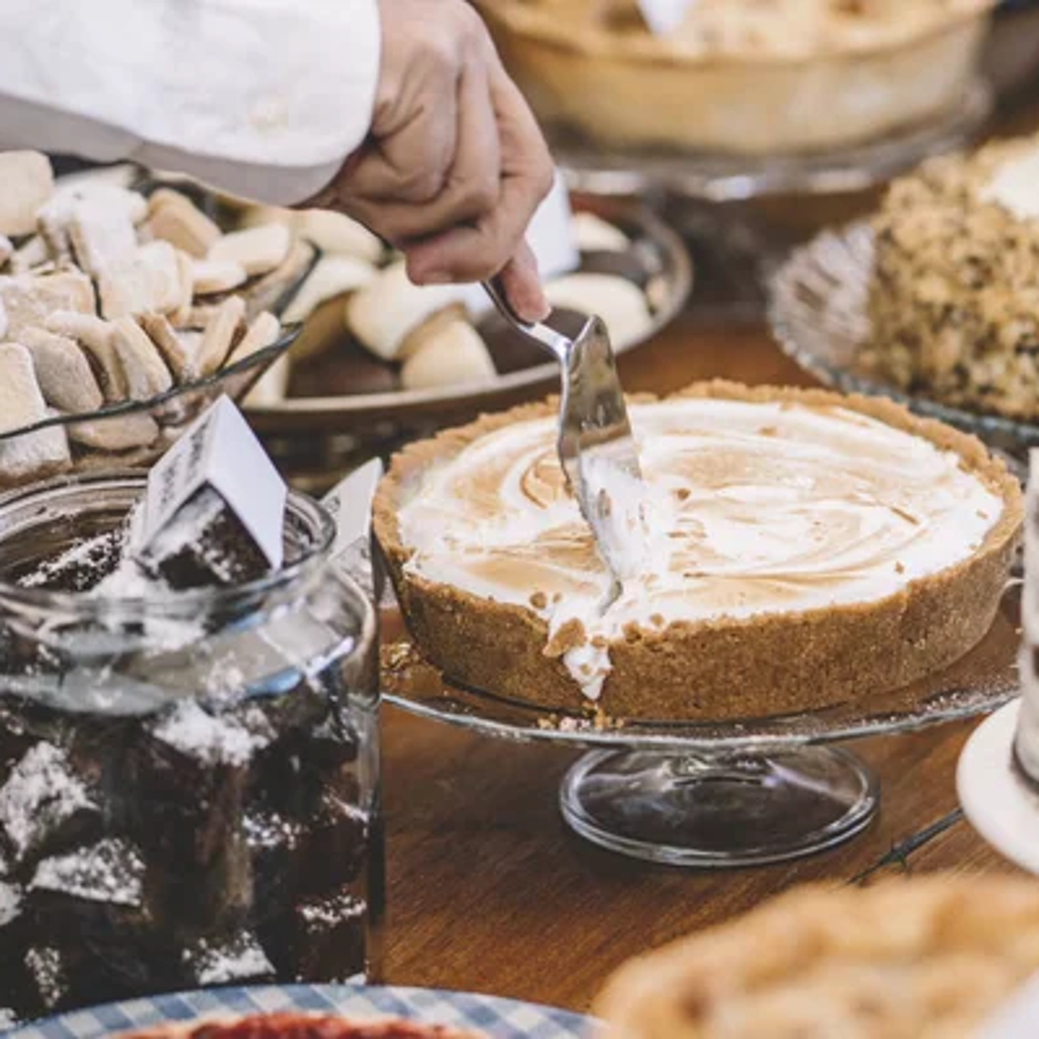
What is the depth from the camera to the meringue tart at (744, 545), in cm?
126.2
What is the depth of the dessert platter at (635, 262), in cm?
162.8
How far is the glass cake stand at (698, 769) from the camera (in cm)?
128.6
